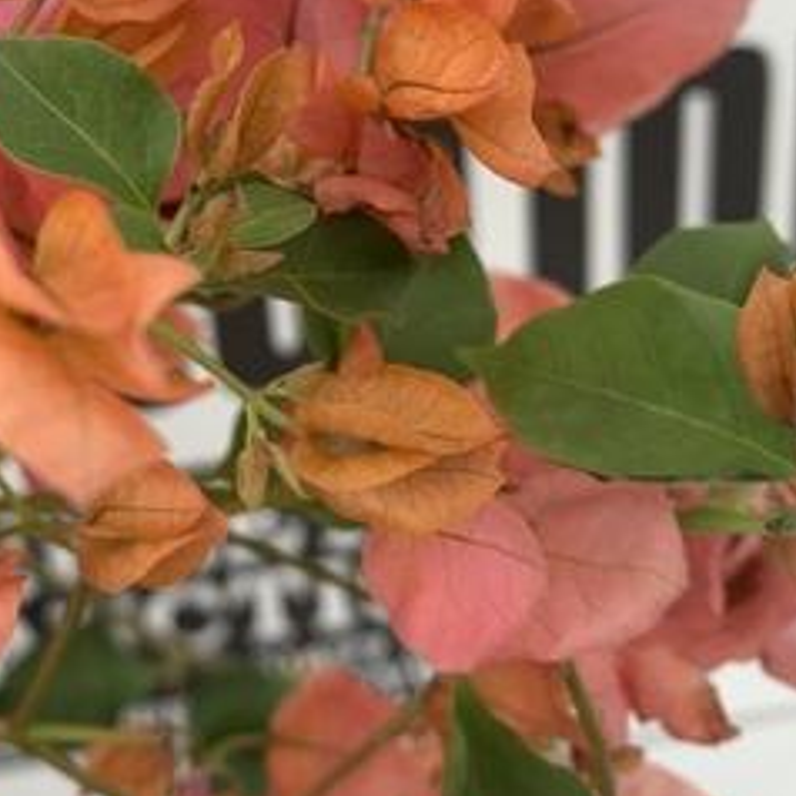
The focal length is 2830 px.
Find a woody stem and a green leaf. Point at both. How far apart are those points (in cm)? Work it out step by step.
Woody stem: pixel (51, 657), depth ≈ 48.1 cm
Green leaf: pixel (637, 389), depth ≈ 44.1 cm
Gap in the image plane ≈ 10.6 cm
Depth gap = 48.1 − 44.1 = 4.0 cm
Straight-line distance = √(gap in the image plane² + depth gap²) = √(10.6² + 4.0²) = 11.3 cm
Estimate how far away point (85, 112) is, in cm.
39.0
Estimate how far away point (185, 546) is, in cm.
40.7
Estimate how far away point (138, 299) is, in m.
0.327
